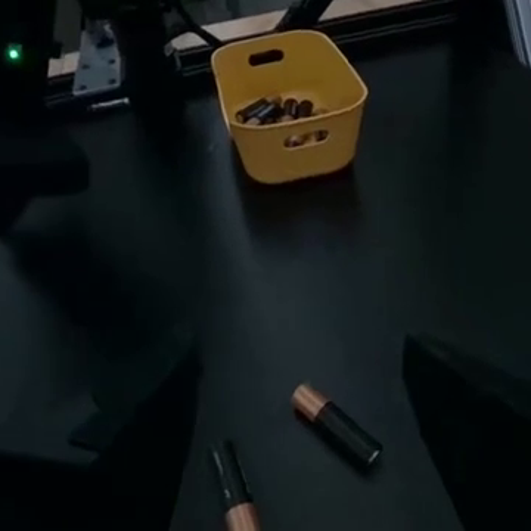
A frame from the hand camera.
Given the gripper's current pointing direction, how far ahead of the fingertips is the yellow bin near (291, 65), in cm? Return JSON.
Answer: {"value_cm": 38.4}
